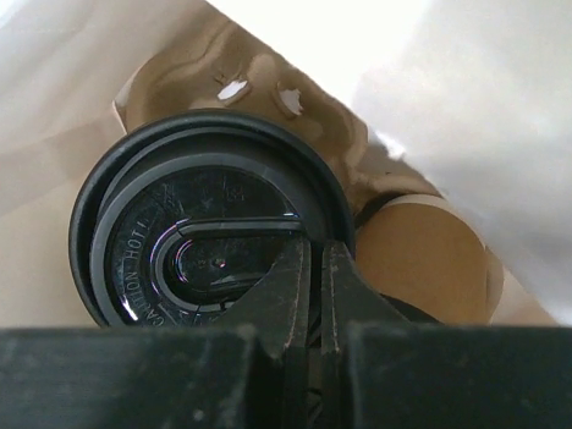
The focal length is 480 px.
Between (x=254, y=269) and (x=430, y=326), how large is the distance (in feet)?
0.374

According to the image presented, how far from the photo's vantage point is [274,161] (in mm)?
134

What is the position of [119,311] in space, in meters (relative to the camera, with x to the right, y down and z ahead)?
(-0.051, 0.029, 0.152)

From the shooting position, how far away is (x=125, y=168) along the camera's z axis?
13.8cm

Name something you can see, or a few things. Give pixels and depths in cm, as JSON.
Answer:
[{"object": "takeout coffee", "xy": [196, 234], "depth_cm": 14.2}]

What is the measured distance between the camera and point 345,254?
0.398ft

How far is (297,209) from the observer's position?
13.5cm

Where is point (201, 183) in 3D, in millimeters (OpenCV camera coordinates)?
(-23, -9, 135)

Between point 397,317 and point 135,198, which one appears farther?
point 135,198

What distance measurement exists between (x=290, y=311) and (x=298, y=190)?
0.054 m

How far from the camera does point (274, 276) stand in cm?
10.6

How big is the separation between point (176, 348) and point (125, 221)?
0.114 meters

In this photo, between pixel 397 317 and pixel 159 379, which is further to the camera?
pixel 397 317

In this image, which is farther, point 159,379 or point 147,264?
point 147,264

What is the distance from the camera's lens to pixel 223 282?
149mm

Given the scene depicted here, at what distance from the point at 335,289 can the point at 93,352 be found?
0.067 metres

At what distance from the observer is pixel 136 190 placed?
0.135 meters

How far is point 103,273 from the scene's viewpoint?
0.147 metres
